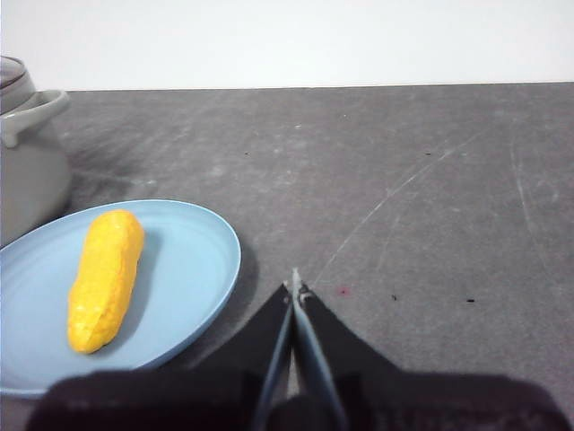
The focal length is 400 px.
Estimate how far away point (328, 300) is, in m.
0.29
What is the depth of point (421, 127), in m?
0.55
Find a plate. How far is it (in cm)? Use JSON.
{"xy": [193, 269], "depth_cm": 32.2}
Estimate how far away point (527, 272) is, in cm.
30.6
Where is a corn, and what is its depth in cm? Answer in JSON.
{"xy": [103, 278], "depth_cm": 27.2}
